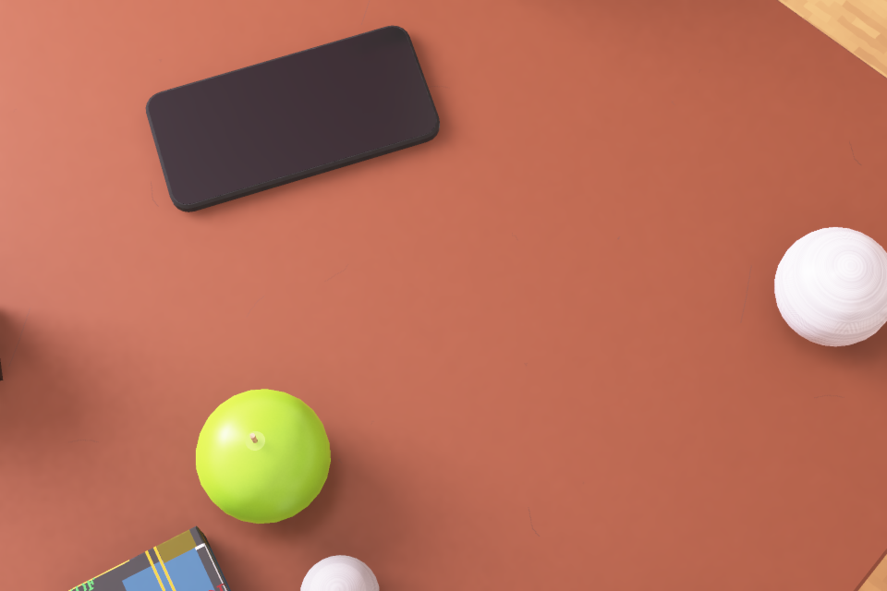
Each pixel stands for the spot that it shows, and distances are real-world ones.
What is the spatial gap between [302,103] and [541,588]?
0.305 meters

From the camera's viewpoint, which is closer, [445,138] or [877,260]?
[877,260]

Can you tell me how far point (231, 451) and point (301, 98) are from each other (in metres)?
0.228

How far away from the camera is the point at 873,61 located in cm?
183.9

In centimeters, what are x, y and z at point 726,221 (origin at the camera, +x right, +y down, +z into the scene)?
(15.9, -4.2, 80.7)

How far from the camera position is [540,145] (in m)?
0.824

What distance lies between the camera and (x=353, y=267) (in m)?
0.800

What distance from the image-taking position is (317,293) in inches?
31.29

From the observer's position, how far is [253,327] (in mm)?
788

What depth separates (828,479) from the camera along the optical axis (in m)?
0.756

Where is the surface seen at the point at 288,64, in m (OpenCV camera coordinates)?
(-0.090, -0.134, 0.834)

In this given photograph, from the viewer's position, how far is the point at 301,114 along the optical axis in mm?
823

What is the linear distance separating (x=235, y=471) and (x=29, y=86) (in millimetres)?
288

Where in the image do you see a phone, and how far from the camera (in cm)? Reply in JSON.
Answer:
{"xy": [291, 118], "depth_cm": 82.2}

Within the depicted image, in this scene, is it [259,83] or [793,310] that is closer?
[793,310]

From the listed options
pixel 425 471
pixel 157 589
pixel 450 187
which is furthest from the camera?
pixel 450 187

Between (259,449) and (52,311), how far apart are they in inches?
6.67

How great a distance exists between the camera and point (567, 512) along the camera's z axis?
75.1 centimetres
